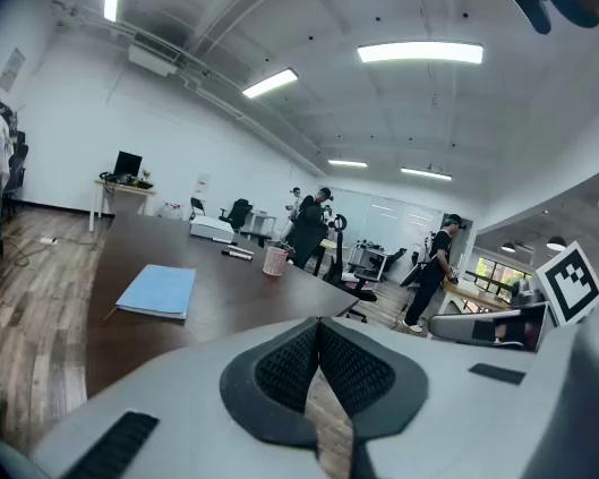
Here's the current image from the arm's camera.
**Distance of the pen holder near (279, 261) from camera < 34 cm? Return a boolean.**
False

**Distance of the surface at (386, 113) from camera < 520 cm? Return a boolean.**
True

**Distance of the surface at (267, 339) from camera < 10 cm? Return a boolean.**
True

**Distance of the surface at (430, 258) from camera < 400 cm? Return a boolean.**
True

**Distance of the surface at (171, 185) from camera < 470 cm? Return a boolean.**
True

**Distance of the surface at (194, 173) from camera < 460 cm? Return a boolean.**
True

